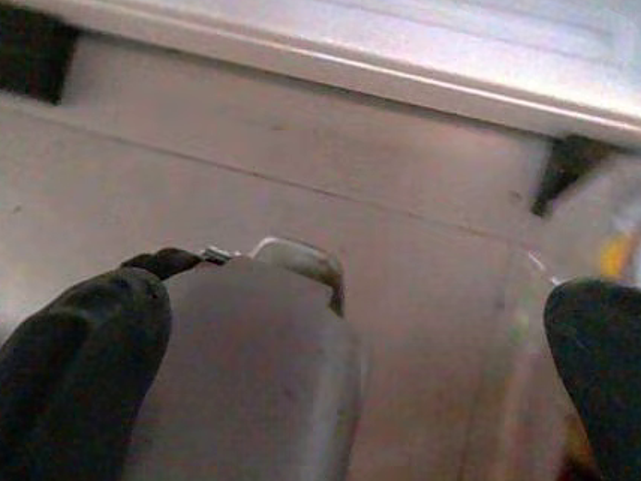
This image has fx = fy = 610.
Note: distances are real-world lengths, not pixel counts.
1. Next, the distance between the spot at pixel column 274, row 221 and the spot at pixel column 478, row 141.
17.2cm
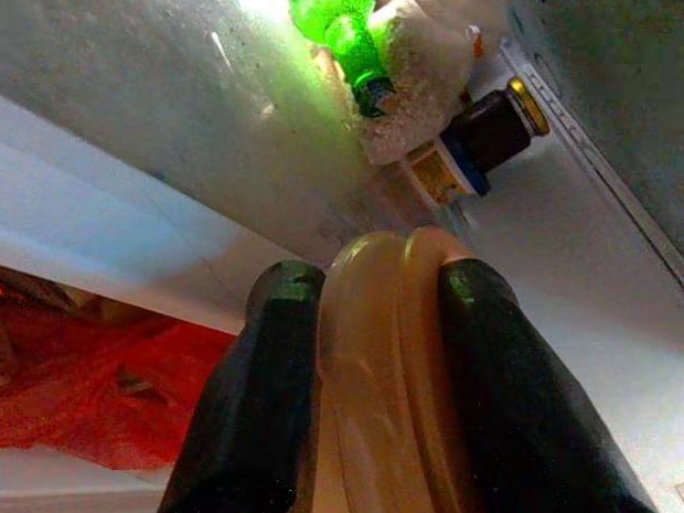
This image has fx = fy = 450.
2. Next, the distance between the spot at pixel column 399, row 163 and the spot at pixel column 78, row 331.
29.6cm
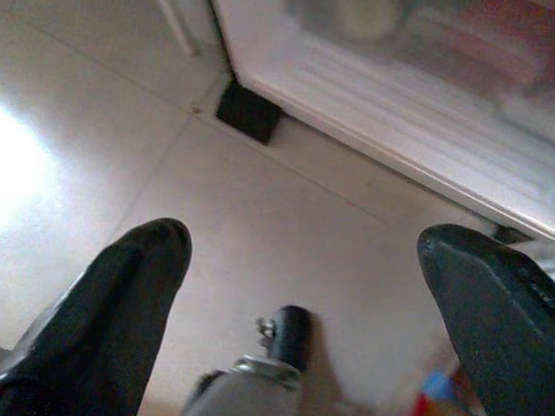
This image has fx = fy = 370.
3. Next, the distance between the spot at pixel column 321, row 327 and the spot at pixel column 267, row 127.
37.1cm
